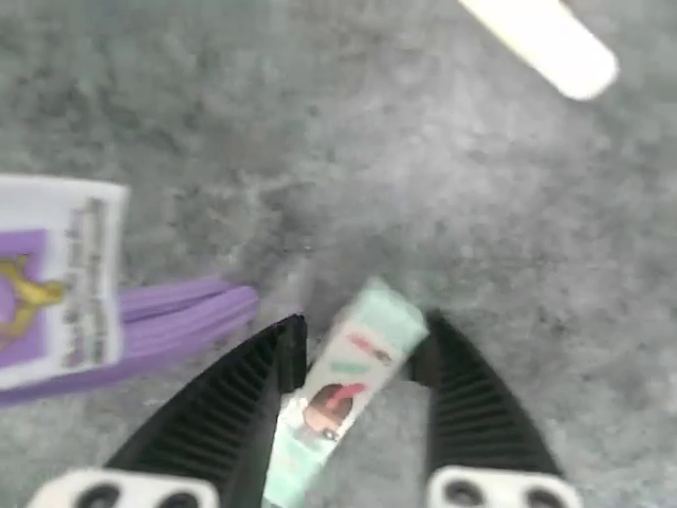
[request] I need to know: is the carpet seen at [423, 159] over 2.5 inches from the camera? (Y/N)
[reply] Y
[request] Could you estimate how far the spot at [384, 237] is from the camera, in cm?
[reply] 11.9 centimetres
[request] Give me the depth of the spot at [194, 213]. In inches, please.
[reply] 5.0 inches
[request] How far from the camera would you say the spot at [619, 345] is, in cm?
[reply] 11.5 centimetres
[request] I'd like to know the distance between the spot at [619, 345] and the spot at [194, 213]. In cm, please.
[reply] 11.1 centimetres
